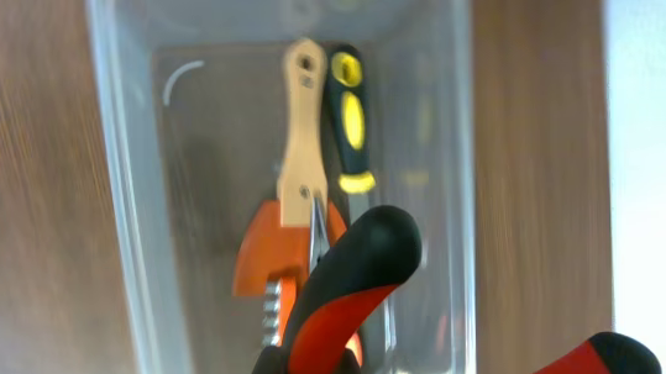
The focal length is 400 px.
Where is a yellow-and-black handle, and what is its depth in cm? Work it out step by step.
Position in the image: (347, 98)
Edge pixels: (341, 44), (356, 193)
Size in the image = √((356 - 341)² + (193 - 44)²) = 150 px
Real size ≈ 10.5 cm
Distance from the camera = focal length · real size / size in the image = 400 · 10.5 / 150 = 28.0 cm
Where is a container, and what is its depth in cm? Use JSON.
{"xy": [188, 54], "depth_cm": 27.5}
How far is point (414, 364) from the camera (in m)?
0.347
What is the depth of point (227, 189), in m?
0.291
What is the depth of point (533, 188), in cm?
35.8
